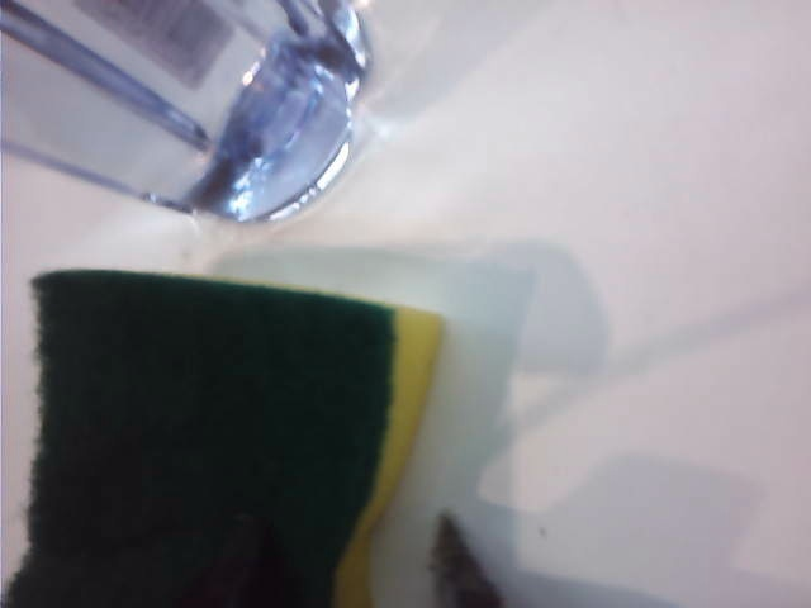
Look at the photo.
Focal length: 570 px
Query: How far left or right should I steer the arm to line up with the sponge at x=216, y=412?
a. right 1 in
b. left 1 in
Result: b.
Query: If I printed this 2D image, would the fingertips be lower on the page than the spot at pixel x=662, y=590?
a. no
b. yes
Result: a.
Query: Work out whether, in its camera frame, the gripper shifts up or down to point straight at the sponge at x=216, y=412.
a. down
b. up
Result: b.
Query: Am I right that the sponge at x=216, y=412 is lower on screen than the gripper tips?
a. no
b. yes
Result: a.
